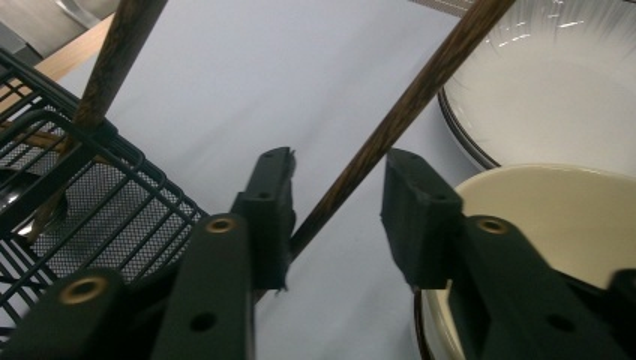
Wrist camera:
Depth estimate for the point at 615,240, please. A rough figure will do.
Answer: The camera sees the point at 615,240 at a depth of 14 centimetres.
Depth estimate for the point at 590,60, please. A rough figure will do.
Answer: The camera sees the point at 590,60 at a depth of 24 centimetres.
Depth estimate for the point at 611,198, please. A rough figure will do.
Answer: The camera sees the point at 611,198 at a depth of 13 centimetres.
Depth estimate for the point at 195,252, please. A rough figure will do.
Answer: The camera sees the point at 195,252 at a depth of 7 centimetres.
Depth estimate for the point at 581,137, please. A rough figure will do.
Answer: The camera sees the point at 581,137 at a depth of 21 centimetres.
Depth estimate for the point at 374,69, please. A rough figure will do.
Answer: The camera sees the point at 374,69 at a depth of 28 centimetres.
the depth at the point at 506,105? A rough figure will do.
Answer: The distance between the lens and the point at 506,105 is 23 centimetres.
